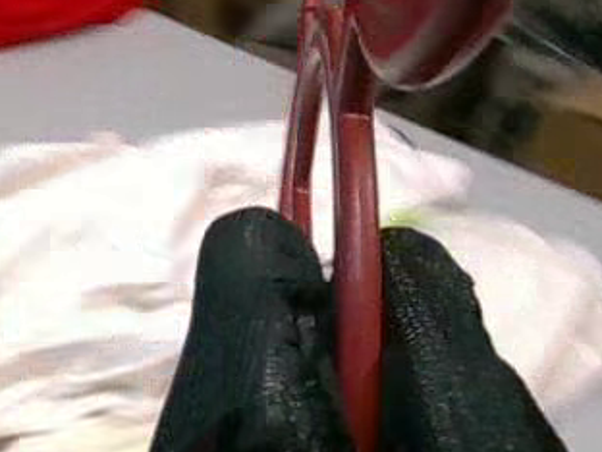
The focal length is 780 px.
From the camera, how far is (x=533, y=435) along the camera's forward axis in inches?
2.57

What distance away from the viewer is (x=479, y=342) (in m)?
0.073

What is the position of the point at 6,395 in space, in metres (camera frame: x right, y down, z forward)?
(-0.121, 0.069, 0.319)

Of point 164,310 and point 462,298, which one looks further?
point 164,310

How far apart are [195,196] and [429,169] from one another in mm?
236

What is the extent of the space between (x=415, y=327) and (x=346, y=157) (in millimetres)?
23

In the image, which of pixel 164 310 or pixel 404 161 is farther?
pixel 404 161

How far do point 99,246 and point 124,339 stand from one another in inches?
2.87

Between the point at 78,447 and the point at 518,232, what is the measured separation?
0.332 meters

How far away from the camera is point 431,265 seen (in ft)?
0.268

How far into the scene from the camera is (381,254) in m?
0.081

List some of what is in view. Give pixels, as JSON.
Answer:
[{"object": "hanger", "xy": [352, 211]}]

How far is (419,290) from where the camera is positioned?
0.253ft

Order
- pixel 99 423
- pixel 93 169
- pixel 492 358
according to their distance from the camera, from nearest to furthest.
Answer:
pixel 492 358
pixel 99 423
pixel 93 169

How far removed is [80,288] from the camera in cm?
37.3

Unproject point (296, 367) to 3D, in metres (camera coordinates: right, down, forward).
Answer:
(0.000, 0.012, 0.066)

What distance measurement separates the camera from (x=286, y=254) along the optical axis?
81 mm

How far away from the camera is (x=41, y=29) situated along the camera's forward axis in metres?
0.738
